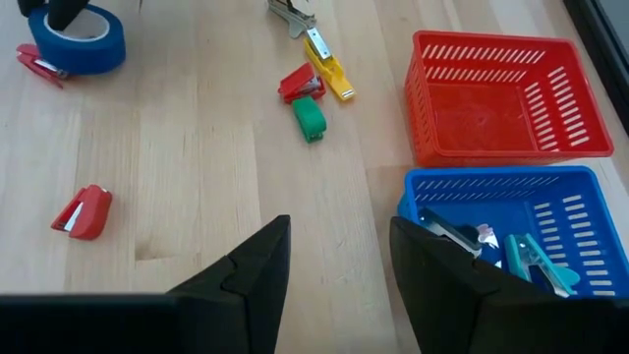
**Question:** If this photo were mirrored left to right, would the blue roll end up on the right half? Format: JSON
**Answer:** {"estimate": "yes"}

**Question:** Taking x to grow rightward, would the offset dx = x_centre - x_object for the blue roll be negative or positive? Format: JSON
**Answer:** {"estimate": "positive"}

